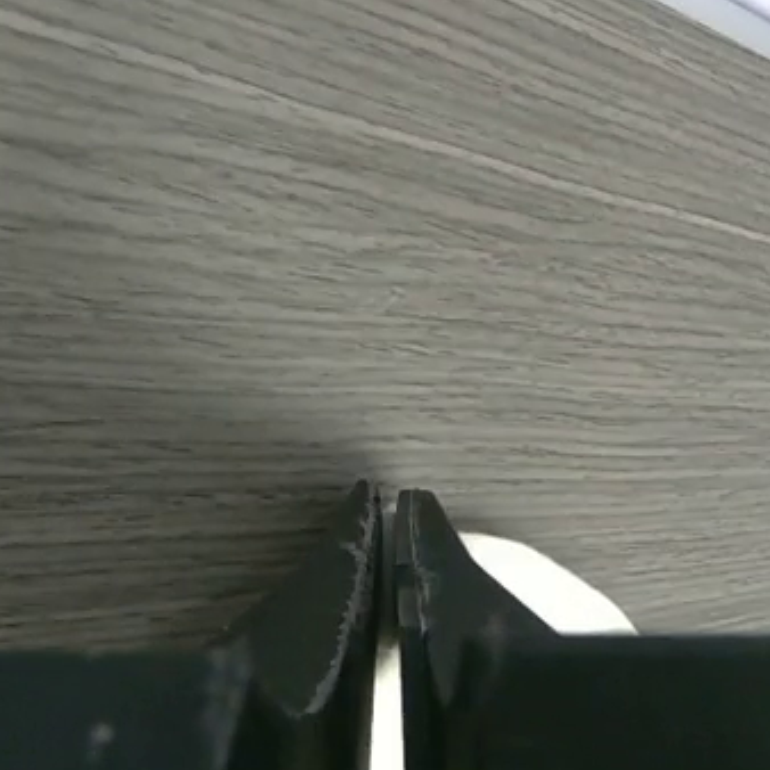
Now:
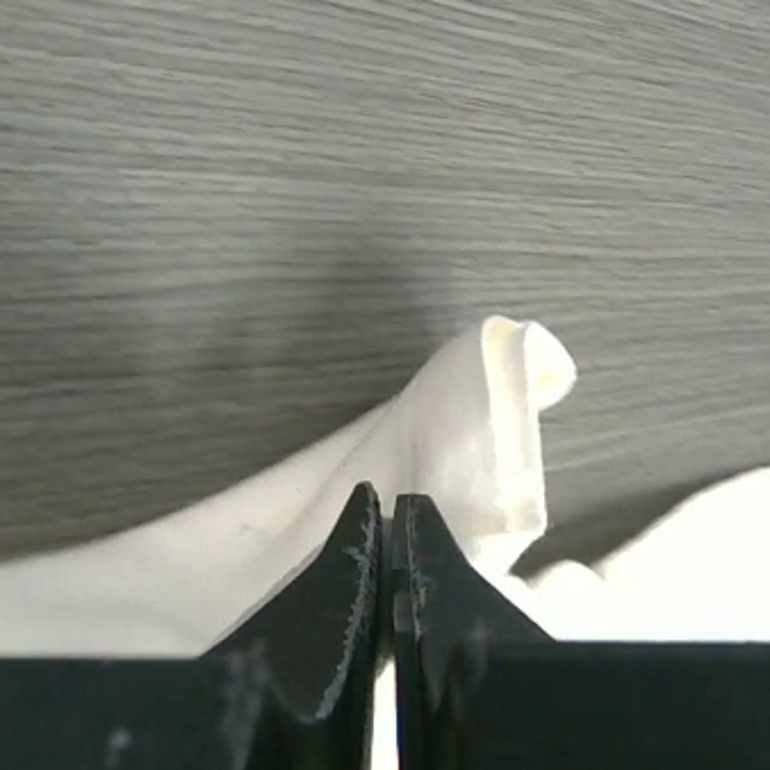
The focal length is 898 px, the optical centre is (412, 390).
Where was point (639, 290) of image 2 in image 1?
out of view
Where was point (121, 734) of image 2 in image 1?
on the gripper
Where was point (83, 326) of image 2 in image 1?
out of view
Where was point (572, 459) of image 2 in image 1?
out of view
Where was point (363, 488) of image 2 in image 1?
on the gripper
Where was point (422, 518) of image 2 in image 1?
on the gripper
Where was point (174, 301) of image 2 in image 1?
out of view
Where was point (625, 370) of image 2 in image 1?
out of view
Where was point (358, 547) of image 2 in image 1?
on the gripper
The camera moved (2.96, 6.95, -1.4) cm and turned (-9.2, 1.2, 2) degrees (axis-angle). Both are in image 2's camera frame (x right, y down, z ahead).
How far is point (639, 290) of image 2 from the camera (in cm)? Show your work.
Same point in image 1: out of view, so can't triangulate
Depth ≈ 26.5 cm
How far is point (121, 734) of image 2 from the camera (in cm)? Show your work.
Same point in image 1: it moves with the camera, so can't triangulate
Depth ≈ 3.2 cm
